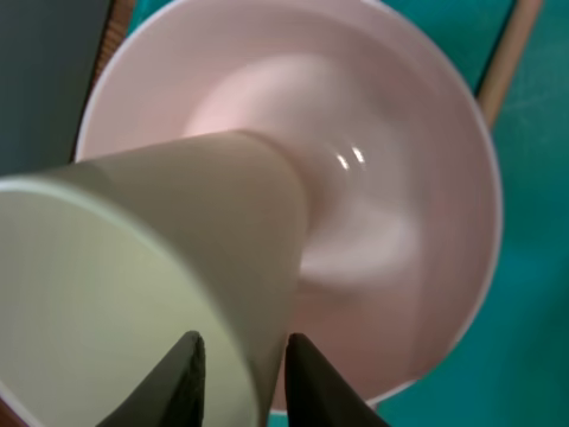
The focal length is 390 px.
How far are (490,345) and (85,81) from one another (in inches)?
7.63

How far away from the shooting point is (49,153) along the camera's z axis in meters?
0.17

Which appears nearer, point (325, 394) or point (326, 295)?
point (325, 394)

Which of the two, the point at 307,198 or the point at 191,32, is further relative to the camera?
the point at 307,198

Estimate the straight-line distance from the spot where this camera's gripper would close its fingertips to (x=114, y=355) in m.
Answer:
0.04

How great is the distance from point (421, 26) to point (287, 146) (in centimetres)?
5.5

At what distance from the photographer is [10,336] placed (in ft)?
0.28

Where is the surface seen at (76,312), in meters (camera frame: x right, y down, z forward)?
(-0.057, 0.027, 0.099)

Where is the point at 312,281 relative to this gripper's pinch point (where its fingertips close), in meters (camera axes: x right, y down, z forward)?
(0.020, -0.009, 0.050)

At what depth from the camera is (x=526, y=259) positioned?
0.13 metres

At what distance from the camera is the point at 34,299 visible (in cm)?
9.2

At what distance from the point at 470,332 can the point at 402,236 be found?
4.2 cm

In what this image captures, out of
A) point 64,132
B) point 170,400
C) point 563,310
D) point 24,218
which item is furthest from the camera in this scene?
point 64,132

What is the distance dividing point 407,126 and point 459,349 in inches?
3.17

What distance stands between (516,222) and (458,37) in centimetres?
6.0

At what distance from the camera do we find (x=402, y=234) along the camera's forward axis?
0.13 m

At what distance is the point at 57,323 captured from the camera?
3.75 inches

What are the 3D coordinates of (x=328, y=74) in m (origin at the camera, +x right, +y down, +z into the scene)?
(0.014, -0.044, 0.124)

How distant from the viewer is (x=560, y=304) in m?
0.13

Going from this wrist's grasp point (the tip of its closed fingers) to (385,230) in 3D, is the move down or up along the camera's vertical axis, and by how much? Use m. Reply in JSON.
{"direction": "up", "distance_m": 0.029}

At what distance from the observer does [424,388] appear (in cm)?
14.9

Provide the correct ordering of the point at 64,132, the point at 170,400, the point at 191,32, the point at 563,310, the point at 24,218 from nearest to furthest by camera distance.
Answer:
the point at 170,400 → the point at 24,218 → the point at 191,32 → the point at 563,310 → the point at 64,132

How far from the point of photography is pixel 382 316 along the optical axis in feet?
0.44

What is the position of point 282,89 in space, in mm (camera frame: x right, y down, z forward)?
(-1, -41, 129)

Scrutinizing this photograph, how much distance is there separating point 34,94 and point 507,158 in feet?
0.57

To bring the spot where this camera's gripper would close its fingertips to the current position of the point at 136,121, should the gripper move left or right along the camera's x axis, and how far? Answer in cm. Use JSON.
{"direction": "left", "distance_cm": 3.8}

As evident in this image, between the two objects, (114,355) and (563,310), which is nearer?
(114,355)
